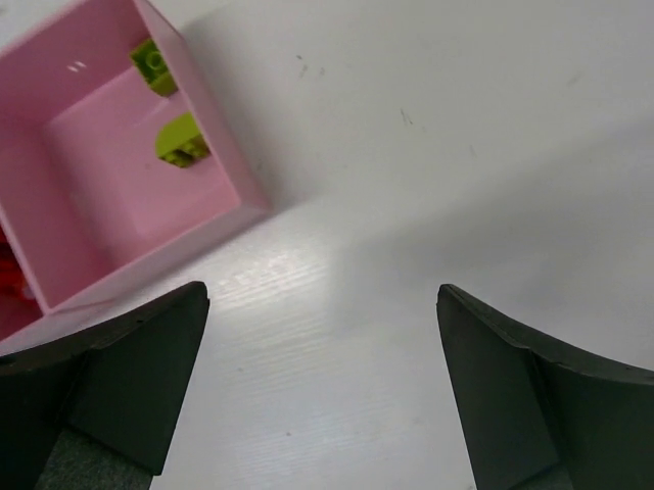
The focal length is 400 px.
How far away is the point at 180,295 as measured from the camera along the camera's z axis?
0.13 metres

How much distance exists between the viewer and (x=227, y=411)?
1.035 feet

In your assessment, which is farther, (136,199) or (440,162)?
(136,199)

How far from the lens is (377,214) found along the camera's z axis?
0.30 metres

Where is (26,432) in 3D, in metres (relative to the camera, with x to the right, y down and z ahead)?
(-0.050, 0.031, 0.064)

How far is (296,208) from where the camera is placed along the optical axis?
12.12 inches

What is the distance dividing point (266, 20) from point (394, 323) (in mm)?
253

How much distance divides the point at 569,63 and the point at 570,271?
0.486 feet

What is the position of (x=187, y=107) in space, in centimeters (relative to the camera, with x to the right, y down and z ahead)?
(-11.7, -10.6, 31.4)

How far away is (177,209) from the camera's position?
0.32 metres

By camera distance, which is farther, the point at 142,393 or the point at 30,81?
the point at 30,81

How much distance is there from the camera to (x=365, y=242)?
30.1 cm

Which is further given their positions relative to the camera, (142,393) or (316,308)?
(316,308)

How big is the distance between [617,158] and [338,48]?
0.22 metres

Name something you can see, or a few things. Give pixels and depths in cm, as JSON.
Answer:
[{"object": "wide pink bin", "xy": [122, 271], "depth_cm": 24.9}]

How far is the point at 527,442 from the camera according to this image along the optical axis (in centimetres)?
8.0

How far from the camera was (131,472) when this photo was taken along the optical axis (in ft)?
0.32

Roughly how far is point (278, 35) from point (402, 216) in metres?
0.17
